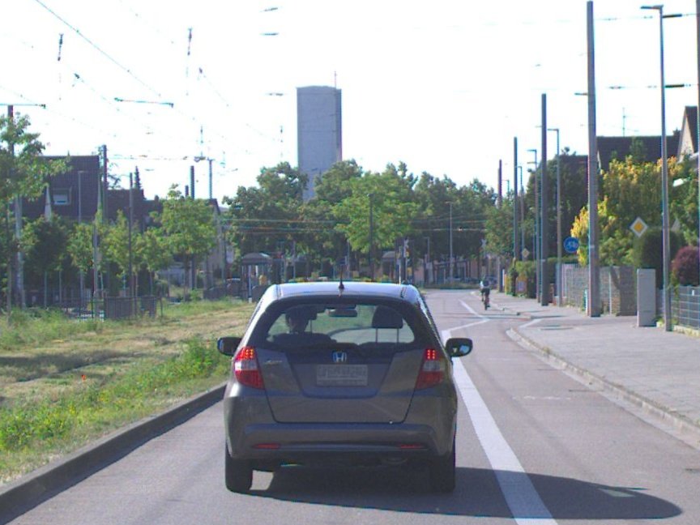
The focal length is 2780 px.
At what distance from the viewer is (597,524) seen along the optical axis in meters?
17.0

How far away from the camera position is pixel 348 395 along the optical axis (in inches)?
741

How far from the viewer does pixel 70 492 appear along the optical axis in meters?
19.1

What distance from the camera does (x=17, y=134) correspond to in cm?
7556

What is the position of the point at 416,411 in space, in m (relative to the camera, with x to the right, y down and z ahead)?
(0.46, 1.00, 18.87)

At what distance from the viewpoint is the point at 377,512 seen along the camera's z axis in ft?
58.2

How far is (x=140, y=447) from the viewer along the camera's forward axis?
78.7 ft

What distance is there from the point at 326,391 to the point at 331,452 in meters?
0.41

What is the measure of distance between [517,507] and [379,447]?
45.7 inches

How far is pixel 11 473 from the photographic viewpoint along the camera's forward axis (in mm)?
19162

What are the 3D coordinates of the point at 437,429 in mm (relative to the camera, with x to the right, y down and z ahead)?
(594, 1128, 18781)

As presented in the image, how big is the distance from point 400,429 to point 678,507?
1.97 meters

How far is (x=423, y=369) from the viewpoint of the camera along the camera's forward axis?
18876 millimetres

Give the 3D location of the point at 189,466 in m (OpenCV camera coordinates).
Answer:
(-1.26, 1.59, 21.91)

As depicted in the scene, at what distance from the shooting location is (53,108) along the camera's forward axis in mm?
75475
